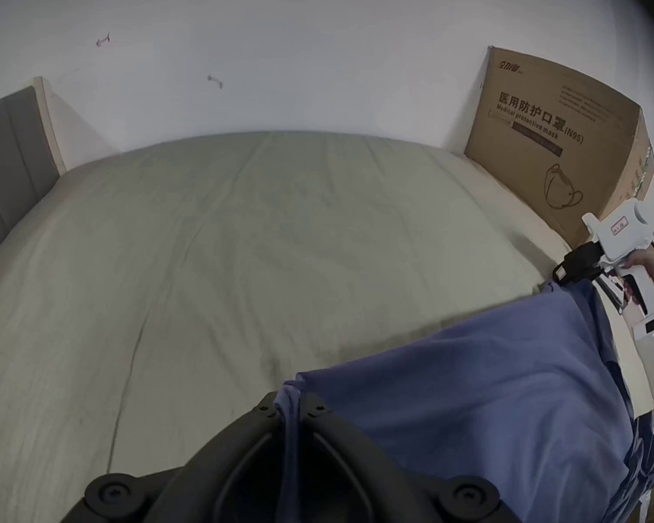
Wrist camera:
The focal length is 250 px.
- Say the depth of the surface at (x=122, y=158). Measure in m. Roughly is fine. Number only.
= 0.50
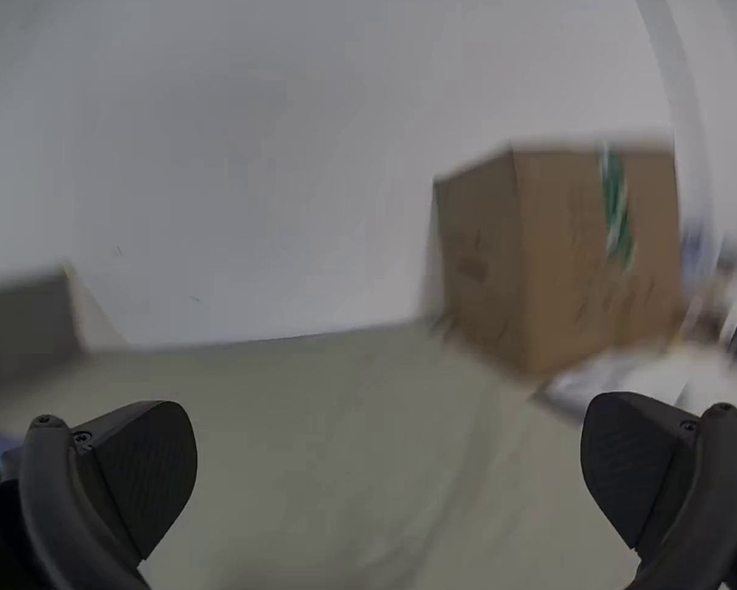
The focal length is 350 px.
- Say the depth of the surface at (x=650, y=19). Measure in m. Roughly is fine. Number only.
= 1.16
